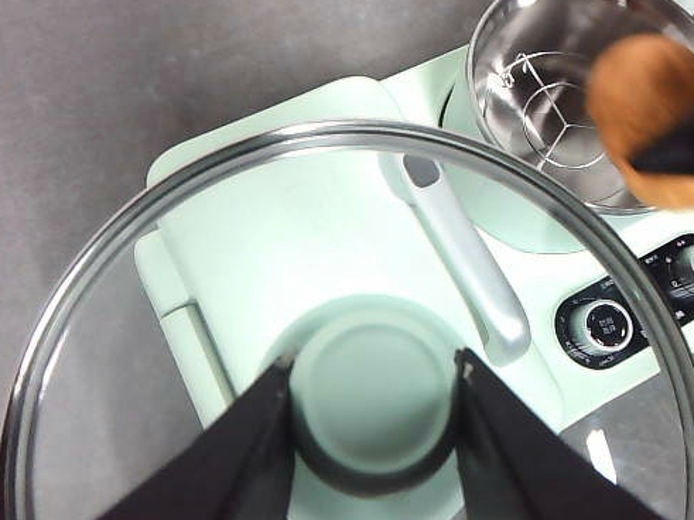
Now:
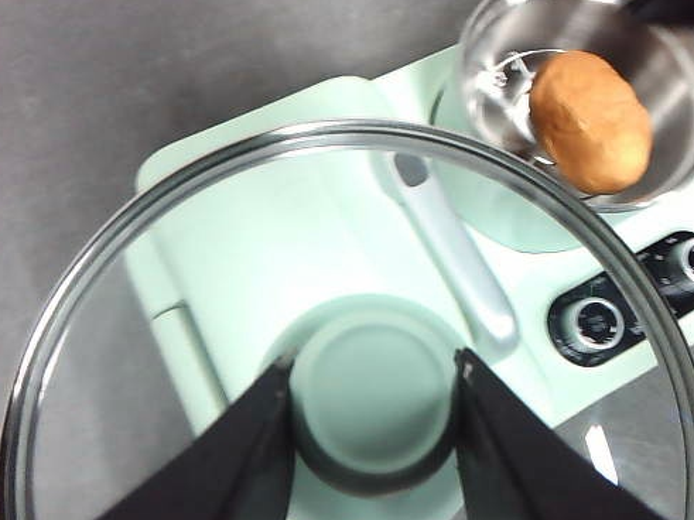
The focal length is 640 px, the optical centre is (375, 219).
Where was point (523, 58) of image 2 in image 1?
[532, 60]
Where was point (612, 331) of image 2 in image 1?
[623, 333]
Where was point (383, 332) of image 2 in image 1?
moved
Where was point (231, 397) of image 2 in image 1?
[237, 396]
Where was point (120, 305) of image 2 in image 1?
[129, 304]
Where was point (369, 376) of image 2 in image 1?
moved
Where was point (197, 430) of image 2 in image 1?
[203, 428]
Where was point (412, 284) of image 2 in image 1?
[421, 285]
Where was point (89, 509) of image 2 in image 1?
[97, 507]
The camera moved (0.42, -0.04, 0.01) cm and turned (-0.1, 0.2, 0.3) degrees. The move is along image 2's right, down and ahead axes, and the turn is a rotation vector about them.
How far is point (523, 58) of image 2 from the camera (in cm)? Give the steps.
In image 1: (532, 60)
Lens distortion: small
With the camera's turn undone = (532, 60) rotated by (0.1, -0.2, -0.3) degrees = (529, 58)
Parallax in x = 529 - 523 = 6 px, too small to triangulate
Depth: about 42.1 cm
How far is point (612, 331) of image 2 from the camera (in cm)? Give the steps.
In image 1: (623, 333)
Lens distortion: small
With the camera's turn undone = (623, 333) rotated by (0.1, -0.2, -0.3) degrees = (621, 330)
Parallax in x = 621 - 612 = 9 px, too small to triangulate
Depth: about 39.7 cm
